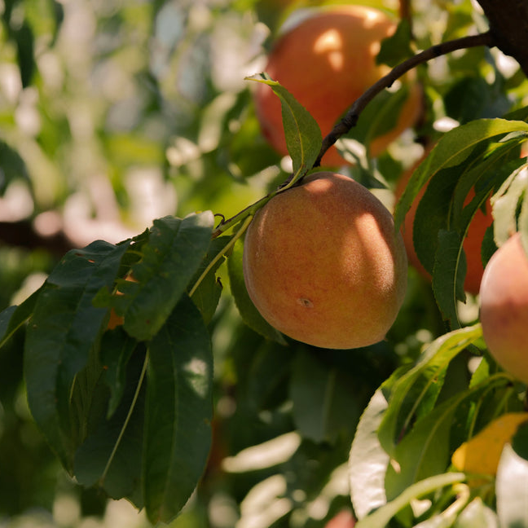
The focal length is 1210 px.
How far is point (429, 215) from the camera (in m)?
0.59
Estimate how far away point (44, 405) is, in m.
0.48
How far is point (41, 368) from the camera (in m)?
0.48
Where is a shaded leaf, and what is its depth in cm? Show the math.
Position in the image: (66, 339)
Endpoints: (43, 436), (93, 242)
Size in pixels = √((93 − 43)² + (436 − 242)²) = 200 px
Physical size ≈ 8.1 cm
Depth = focal length × physical size / size in pixels = 1210 × 8.1 / 200 = 49.0 cm
